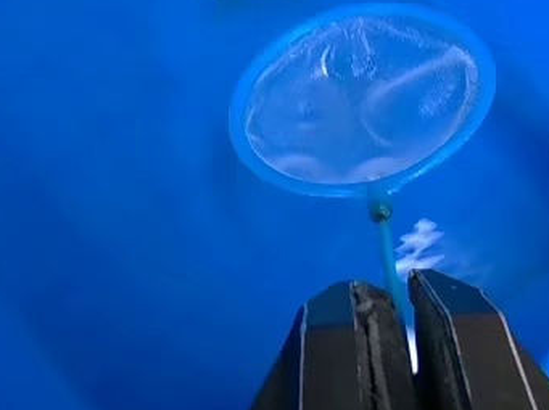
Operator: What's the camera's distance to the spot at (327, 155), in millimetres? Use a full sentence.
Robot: The spot at (327, 155) lies at roughly 181 millimetres from the camera.
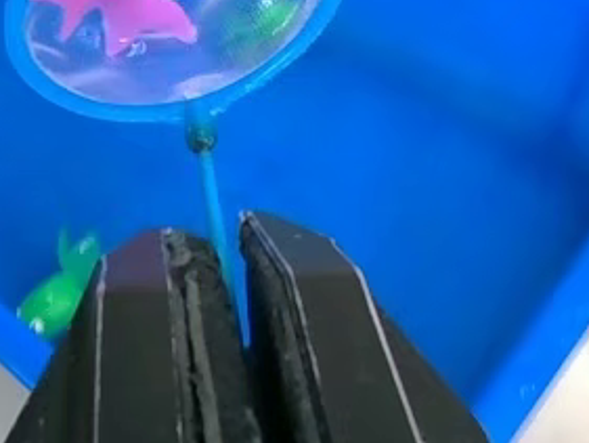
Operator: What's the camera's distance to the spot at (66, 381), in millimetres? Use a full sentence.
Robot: The spot at (66, 381) lies at roughly 65 millimetres from the camera.
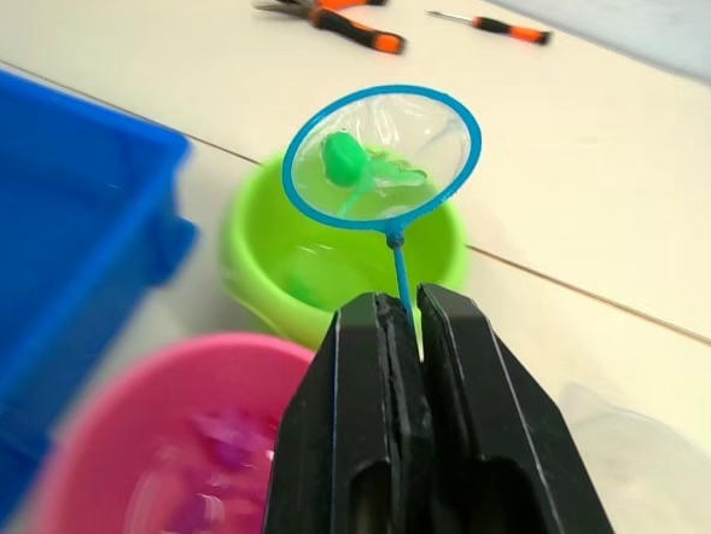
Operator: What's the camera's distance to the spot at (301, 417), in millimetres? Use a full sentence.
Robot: The spot at (301, 417) lies at roughly 64 millimetres from the camera.
